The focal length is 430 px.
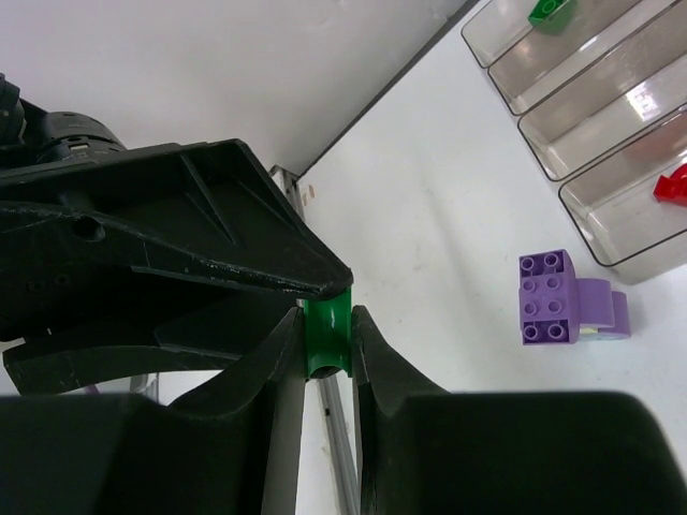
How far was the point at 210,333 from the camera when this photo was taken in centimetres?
16.0

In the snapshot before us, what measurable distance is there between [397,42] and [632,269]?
19.66 inches

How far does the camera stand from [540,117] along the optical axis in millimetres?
375

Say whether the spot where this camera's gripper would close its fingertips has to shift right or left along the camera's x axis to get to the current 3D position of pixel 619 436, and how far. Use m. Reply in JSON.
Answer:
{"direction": "right", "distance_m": 0.026}

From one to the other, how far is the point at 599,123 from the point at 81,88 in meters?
0.650

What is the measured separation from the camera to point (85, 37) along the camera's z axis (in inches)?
21.31

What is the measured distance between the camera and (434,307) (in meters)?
0.458

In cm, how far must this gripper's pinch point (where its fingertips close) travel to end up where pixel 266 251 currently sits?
3.3

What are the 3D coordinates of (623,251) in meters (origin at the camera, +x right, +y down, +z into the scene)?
(0.225, -0.007, 0.340)

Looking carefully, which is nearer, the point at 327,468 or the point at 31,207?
the point at 31,207

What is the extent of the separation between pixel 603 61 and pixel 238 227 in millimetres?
342

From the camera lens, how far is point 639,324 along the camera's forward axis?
318 mm

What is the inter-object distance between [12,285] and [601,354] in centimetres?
37.4

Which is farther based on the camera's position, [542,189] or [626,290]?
[542,189]

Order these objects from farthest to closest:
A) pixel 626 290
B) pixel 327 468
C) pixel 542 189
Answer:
1. pixel 327 468
2. pixel 542 189
3. pixel 626 290

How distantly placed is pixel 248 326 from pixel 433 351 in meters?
0.316

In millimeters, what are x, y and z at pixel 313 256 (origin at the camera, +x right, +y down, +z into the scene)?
(-10, -1, 134)

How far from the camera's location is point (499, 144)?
0.453 m

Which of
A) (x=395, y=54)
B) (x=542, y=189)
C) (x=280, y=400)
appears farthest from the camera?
(x=395, y=54)

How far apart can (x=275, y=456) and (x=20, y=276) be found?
129 mm

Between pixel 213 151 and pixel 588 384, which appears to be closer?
pixel 213 151

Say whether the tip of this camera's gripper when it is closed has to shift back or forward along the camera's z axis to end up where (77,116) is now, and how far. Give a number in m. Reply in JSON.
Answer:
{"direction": "forward", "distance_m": 0.079}

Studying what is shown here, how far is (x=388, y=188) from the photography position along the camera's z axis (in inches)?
22.04

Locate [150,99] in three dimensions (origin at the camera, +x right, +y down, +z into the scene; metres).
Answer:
(-0.293, -0.242, 0.632)

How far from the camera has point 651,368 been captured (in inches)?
12.06

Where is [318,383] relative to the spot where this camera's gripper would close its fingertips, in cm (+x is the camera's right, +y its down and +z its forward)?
(-3.0, 14.1, 40.2)

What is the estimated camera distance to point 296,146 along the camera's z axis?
30.51 inches
